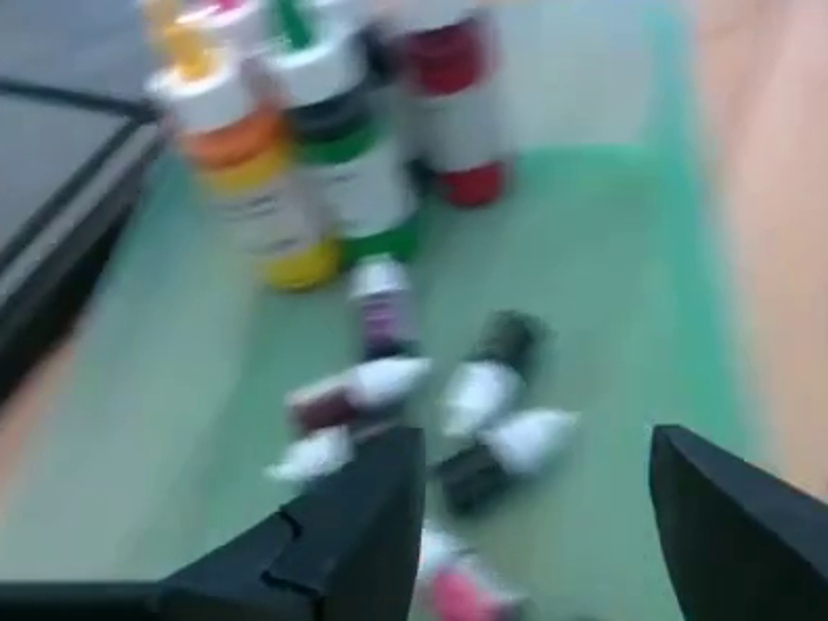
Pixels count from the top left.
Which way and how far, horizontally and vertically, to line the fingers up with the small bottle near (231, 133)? 3.6 in to the left; 1.7 in up
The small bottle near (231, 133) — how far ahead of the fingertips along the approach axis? 5.3 in
